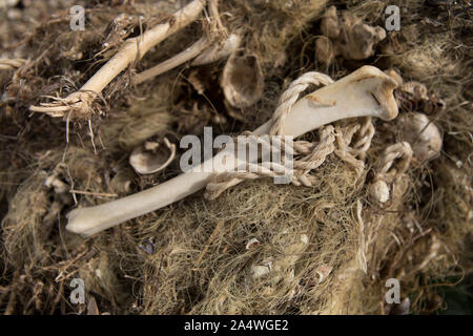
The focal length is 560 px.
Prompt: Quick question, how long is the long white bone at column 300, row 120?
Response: 19.3 cm, roughly.

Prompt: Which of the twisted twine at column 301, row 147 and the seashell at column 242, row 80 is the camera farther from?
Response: The seashell, I'd say.

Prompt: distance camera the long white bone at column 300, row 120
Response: 30.1 cm.

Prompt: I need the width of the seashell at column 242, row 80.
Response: Around 2.6 cm across.

